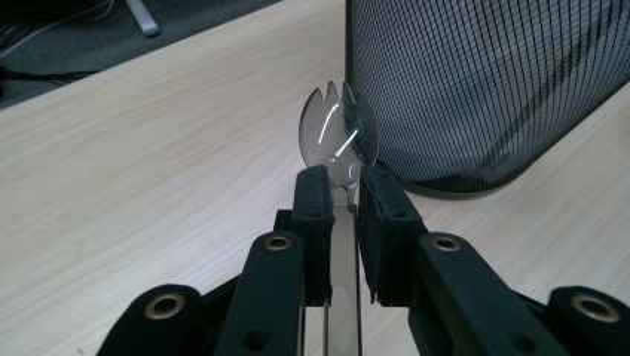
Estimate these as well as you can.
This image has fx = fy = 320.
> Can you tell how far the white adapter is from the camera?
not in this picture
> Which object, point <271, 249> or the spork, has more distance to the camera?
the spork
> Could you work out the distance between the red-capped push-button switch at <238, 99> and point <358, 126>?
red-capped push-button switch not found
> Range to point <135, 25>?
155.7 cm
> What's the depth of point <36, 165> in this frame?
31.0 cm
